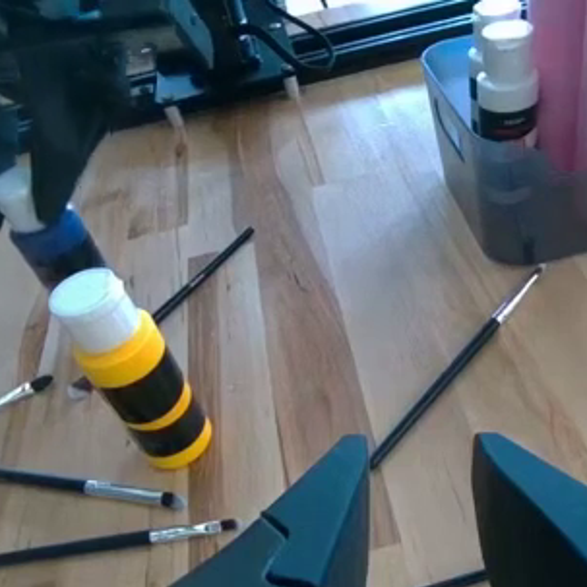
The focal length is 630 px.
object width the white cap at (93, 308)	1.0 inches.
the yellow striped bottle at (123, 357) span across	1.2 inches.
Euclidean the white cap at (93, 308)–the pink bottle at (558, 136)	10.0 inches.
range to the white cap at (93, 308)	9.0 inches.
